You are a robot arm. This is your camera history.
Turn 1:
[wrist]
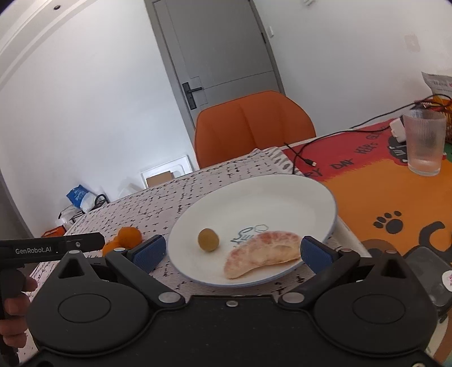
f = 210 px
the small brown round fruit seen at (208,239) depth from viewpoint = 252 mm
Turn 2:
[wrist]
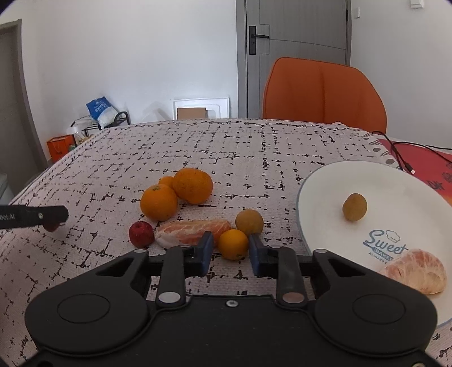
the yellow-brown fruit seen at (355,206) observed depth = 175 mm
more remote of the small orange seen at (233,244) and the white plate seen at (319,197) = the white plate
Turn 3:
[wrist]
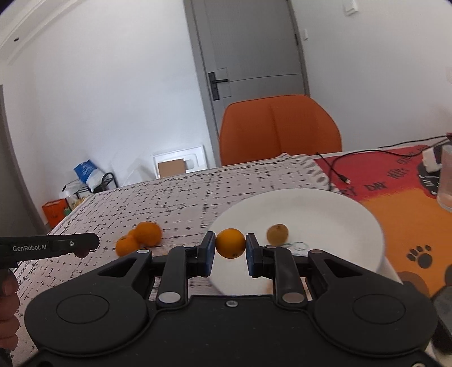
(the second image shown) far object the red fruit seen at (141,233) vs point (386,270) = the red fruit seen at (141,233)
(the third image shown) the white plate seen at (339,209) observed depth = 253 mm
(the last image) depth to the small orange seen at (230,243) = 123 mm
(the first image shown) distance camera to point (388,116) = 613 mm
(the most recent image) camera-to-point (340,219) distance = 245 mm
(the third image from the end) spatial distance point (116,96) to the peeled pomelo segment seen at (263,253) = 1863 mm
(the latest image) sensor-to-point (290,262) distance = 80 mm
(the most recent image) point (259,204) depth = 298 mm
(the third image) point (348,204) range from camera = 245 mm
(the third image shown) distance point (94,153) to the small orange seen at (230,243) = 2147 mm
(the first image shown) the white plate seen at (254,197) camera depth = 316 mm
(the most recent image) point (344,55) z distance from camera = 878 mm
